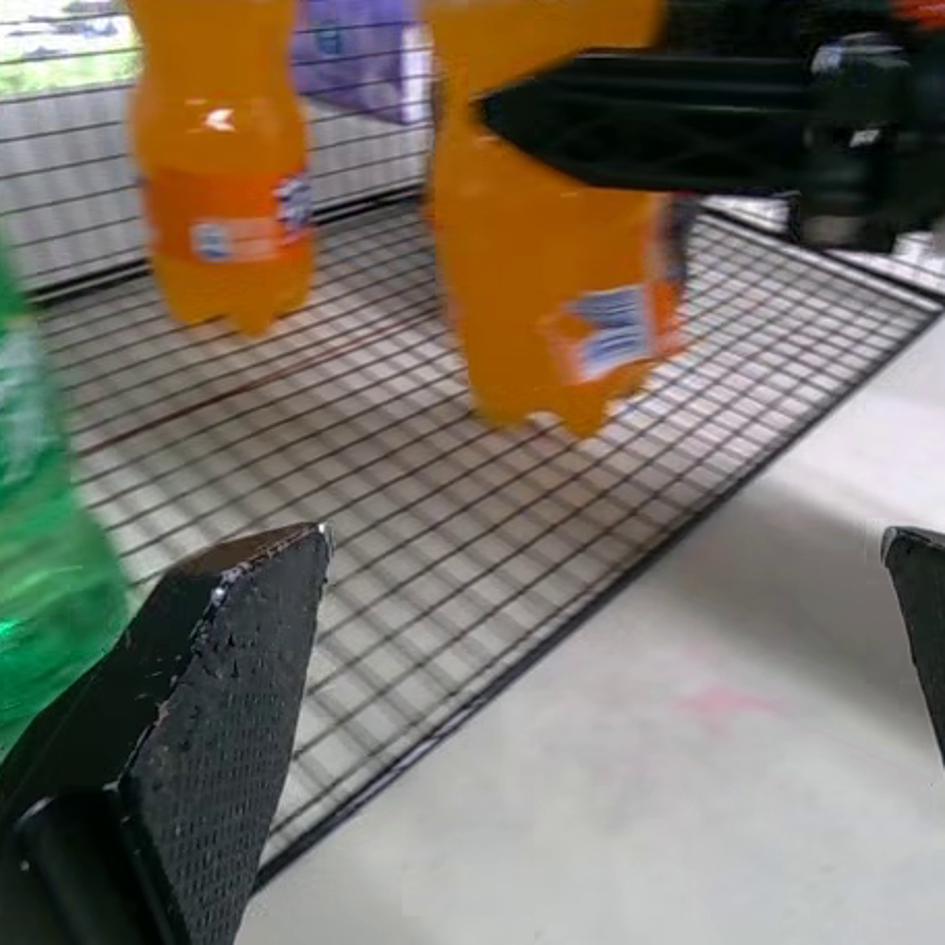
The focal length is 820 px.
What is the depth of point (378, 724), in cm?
19.7
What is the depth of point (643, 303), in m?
0.21
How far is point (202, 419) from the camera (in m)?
0.28
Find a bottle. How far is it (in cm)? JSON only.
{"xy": [214, 110], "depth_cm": 26.5}
